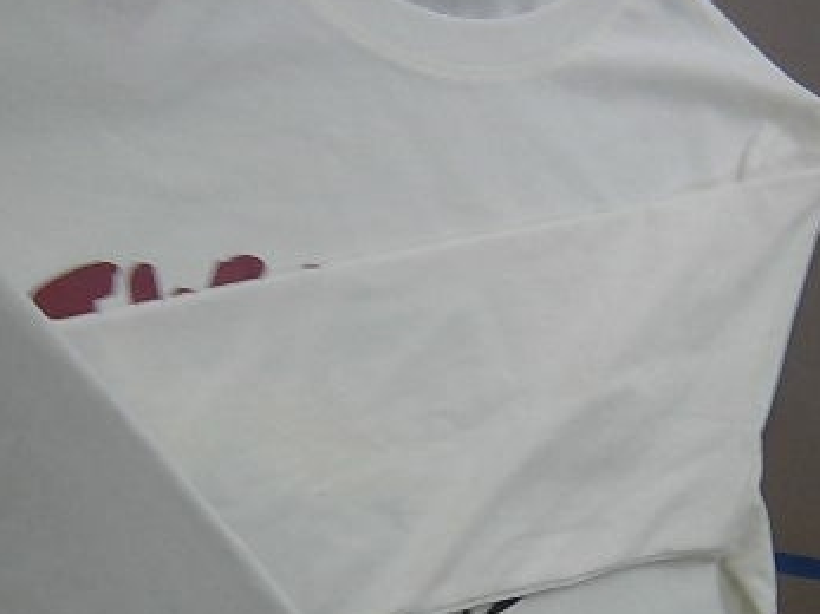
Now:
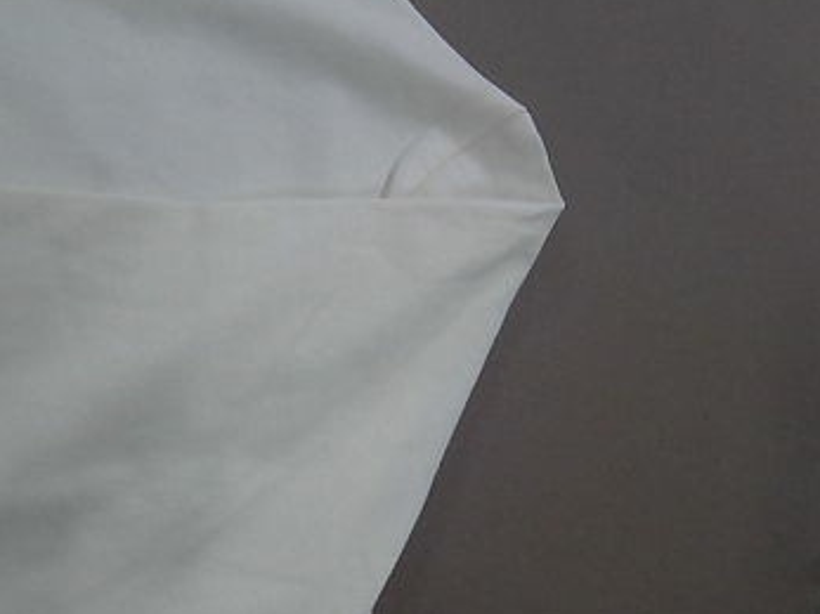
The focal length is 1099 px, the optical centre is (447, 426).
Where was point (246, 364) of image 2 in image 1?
[683, 299]
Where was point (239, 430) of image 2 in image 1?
[684, 338]
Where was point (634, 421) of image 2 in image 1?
out of view
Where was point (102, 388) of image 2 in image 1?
[620, 327]
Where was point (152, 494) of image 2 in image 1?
[650, 382]
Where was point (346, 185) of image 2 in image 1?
[719, 172]
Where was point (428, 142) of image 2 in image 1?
[761, 130]
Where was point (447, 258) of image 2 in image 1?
[777, 206]
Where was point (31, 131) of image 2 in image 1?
[566, 185]
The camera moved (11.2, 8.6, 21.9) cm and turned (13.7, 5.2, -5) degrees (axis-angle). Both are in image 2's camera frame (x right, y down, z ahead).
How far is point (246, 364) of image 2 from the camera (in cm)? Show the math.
Match in image 1: (683, 299)
Lens distortion: small
Without the rotation = (683, 299) rotated by (-13.7, -5.2, 5) degrees = (579, 579)
Shift in x = 579 − 246 = 333 px
Pixels from centre = 579 − 447 = 132 px
Depth = (focal length × move right − pixels from centre × move ahead) ÷ shift = (1099 × 11.2 − 132 × 21.9) ÷ 333 = (12308.8 − 2890.8) ÷ 333 = 9418 ÷ 333 = 28.3 cm
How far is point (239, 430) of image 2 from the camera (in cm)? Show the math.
Match in image 1: (684, 338)
Lens distortion: small
Without the rotation = (684, 338) rotated by (-13.7, -5.2, 5) degrees = (578, 618)
Shift in x = 578 − 239 = 339 px
Pixels from centre = 578 − 447 = 131 px
Depth = (focal length × move right − pixels from centre × move ahead) ÷ shift = (1099 × 11.2 − 131 × 21.9) ÷ 339 = (12308.8 − 2868.9) ÷ 339 = 9439.9 ÷ 339 = 27.8 cm
